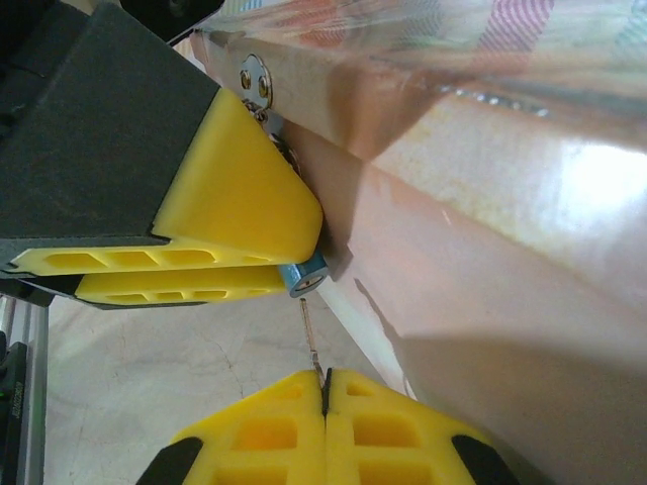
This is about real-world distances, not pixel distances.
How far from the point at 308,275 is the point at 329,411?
0.041 metres

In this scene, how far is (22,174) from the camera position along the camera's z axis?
7.0cm

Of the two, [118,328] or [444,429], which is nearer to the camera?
[444,429]

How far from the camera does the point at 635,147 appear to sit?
0.032 meters

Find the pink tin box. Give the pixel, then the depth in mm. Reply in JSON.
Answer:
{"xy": [486, 253], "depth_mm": 51}

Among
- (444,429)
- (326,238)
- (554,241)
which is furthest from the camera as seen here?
(326,238)

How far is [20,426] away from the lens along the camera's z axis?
0.323 metres

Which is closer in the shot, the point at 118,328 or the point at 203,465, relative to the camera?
the point at 203,465

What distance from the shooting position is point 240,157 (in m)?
0.083

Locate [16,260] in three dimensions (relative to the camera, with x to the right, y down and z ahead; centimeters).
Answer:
(-6.0, 0.3, 7.9)

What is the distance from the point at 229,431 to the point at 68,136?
2.39 inches

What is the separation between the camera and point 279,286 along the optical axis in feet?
0.381

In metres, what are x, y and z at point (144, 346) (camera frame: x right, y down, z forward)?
(-0.136, 0.079, 0.307)

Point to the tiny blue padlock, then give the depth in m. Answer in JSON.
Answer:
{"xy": [307, 275], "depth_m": 0.106}

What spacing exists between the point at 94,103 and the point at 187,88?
0.018 meters

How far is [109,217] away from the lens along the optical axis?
7.1cm

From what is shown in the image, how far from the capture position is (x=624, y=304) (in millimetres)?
37

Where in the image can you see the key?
(311,338)

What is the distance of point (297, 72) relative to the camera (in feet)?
0.263
